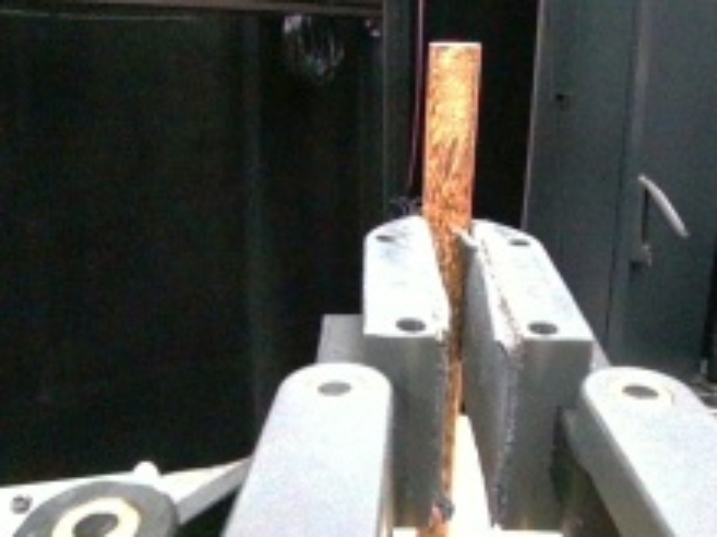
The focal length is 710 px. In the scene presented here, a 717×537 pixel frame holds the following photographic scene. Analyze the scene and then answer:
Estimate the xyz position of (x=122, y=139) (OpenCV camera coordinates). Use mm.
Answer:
(-361, -199, 1106)

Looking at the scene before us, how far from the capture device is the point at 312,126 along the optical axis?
138.9 cm

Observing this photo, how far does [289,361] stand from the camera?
4.753ft

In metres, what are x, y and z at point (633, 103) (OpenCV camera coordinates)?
(0.550, -0.331, 1.392)

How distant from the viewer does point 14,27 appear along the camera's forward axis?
38.27 inches

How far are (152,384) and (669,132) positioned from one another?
46.25 inches

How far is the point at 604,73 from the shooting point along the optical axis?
1.416 meters

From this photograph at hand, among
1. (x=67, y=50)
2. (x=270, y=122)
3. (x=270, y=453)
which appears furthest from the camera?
(x=270, y=122)

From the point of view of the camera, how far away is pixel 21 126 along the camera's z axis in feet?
3.290

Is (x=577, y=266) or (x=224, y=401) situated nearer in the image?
(x=224, y=401)

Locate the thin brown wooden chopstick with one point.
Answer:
[450,162]

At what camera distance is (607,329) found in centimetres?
154.5

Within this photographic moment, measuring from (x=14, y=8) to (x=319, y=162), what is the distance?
23.97 inches

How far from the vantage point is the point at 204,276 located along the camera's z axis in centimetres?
126.1

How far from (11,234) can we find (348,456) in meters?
1.079

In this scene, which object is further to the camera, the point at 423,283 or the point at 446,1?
the point at 446,1

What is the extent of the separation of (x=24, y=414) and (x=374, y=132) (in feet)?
2.687

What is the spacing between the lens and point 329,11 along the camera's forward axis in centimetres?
130.8
